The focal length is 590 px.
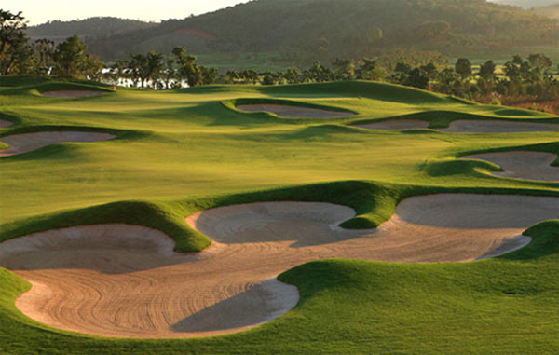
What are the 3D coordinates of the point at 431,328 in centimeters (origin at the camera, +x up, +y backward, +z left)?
(-246, -961, -248)

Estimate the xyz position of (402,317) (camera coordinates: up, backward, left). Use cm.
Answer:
(-238, -1004, -210)

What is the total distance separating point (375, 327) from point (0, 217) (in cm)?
1260

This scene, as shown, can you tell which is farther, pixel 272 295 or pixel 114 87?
pixel 114 87

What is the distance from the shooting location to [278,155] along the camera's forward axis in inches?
1191

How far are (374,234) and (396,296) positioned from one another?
5898 millimetres

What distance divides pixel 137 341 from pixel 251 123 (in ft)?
113

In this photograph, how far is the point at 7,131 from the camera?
34.2 m

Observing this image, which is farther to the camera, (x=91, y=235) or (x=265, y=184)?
(x=265, y=184)

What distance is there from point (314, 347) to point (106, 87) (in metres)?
60.7

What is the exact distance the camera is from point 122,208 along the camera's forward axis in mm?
16812

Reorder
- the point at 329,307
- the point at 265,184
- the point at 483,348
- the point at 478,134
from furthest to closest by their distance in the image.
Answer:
the point at 478,134
the point at 265,184
the point at 329,307
the point at 483,348

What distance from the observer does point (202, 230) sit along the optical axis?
17094 mm

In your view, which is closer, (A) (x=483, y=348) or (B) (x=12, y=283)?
(A) (x=483, y=348)

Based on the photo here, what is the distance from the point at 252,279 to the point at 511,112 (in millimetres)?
44458

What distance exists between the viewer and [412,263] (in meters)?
13.6

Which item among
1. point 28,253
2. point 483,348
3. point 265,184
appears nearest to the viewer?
point 483,348

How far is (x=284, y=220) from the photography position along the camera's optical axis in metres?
18.2

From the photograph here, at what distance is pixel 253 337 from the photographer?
9.40m

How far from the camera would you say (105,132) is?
115ft

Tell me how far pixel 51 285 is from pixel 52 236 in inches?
115

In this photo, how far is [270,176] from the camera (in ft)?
77.6

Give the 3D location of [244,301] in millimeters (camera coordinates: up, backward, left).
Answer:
(-2516, -11984, 709)
